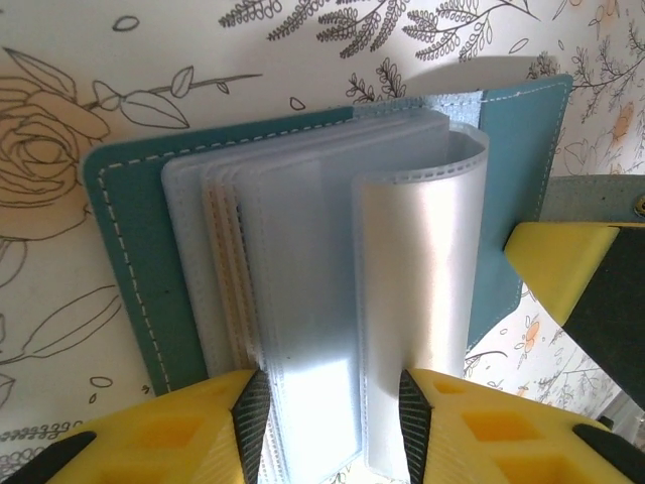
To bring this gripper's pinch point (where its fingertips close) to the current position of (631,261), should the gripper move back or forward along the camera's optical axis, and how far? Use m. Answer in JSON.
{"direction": "forward", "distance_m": 0.023}

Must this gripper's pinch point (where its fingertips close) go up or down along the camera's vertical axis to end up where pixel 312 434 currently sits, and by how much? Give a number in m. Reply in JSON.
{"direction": "down", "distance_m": 0.018}

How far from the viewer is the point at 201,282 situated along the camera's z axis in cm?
8.2

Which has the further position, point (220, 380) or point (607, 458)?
point (220, 380)

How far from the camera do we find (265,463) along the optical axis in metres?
0.104

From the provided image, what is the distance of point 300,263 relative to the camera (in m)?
0.084

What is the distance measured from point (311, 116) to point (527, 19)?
9.0 centimetres

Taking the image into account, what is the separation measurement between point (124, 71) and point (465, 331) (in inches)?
3.87

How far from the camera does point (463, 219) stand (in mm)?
88

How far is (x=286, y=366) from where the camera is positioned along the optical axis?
9.3 centimetres

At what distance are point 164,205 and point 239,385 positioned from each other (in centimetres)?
3.9

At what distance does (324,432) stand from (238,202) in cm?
7.2

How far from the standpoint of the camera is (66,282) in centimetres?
7.2

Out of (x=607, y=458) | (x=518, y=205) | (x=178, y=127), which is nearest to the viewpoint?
(x=607, y=458)

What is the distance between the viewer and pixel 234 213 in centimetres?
7.5

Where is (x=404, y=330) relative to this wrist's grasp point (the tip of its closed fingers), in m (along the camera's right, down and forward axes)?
(0.017, -0.013, 0.002)

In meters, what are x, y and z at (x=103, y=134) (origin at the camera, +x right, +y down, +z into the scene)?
(-0.039, -0.019, 0.068)

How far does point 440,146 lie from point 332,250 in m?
0.040

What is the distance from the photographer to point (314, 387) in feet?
0.331

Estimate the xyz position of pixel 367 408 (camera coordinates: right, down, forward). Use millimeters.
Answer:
(12, 48, 113)

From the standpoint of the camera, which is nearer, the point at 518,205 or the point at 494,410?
the point at 494,410

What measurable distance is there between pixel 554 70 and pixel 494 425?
137mm

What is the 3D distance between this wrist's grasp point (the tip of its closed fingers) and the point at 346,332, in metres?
0.014

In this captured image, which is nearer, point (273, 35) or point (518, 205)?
point (273, 35)

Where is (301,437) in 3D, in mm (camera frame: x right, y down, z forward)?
(-7, 52, 105)

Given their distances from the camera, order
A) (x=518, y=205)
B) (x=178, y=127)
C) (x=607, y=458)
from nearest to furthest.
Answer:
1. (x=607, y=458)
2. (x=178, y=127)
3. (x=518, y=205)

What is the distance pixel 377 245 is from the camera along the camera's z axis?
0.089 m
